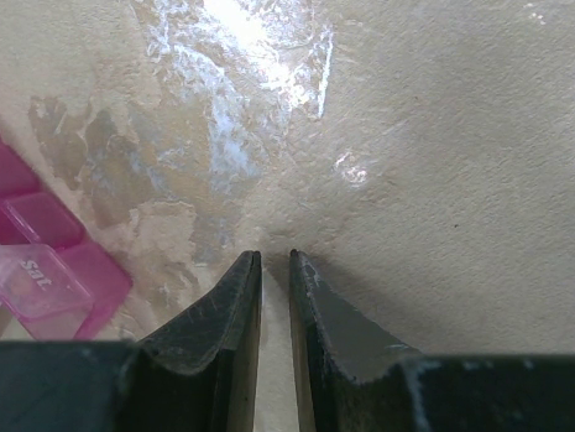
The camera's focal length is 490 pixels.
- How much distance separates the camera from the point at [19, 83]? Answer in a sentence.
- It's 0.183 m away.
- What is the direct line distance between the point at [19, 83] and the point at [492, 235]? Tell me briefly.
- Estimated: 0.176 m.
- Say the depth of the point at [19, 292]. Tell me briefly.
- Approximately 0.136 m.
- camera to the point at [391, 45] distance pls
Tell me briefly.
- Depth: 0.125 m.
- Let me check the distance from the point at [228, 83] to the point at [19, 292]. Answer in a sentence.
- I'd say 0.086 m.
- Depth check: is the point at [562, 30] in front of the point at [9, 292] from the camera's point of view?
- Yep.
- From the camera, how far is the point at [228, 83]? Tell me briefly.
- 0.147 m from the camera.
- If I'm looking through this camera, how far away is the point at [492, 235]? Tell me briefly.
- Approximately 0.127 m.
